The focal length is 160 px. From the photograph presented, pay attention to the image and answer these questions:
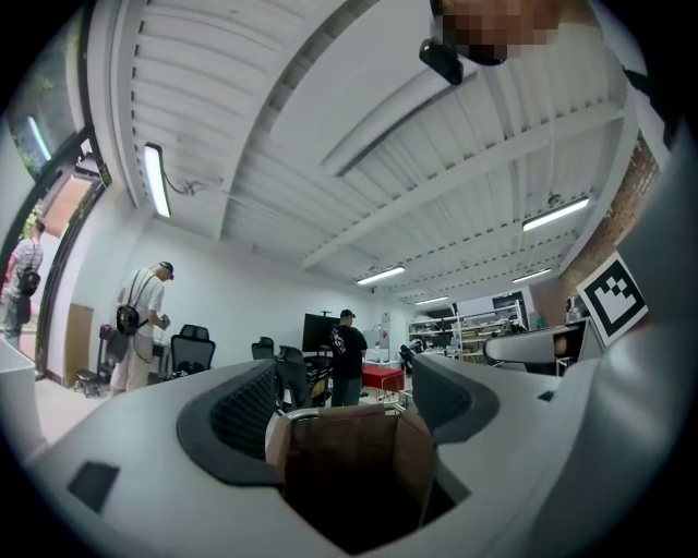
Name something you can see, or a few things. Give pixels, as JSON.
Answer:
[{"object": "brown bag", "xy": [349, 458]}]

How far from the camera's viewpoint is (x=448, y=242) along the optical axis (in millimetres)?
2877

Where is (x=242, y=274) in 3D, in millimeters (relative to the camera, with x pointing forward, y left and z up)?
(2862, 1971, 34)

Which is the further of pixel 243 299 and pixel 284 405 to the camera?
pixel 243 299

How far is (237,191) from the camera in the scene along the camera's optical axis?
5.995 feet

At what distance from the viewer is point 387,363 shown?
3298 millimetres

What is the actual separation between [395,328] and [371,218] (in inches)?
181.65

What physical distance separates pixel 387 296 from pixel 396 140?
17.068ft

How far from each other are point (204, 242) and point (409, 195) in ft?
11.301

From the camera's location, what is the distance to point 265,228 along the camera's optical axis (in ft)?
8.591

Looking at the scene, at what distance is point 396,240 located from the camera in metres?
2.912

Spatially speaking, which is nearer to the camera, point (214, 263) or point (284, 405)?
point (284, 405)

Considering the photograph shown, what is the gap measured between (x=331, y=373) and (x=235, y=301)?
82.75 inches

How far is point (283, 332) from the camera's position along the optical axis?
3148 mm

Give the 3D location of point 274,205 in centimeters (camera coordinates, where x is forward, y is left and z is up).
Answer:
(214.0, 101.5, 101.0)

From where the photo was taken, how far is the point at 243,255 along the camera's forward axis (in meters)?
2.946

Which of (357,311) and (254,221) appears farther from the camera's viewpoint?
(357,311)

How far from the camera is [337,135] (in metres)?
1.030
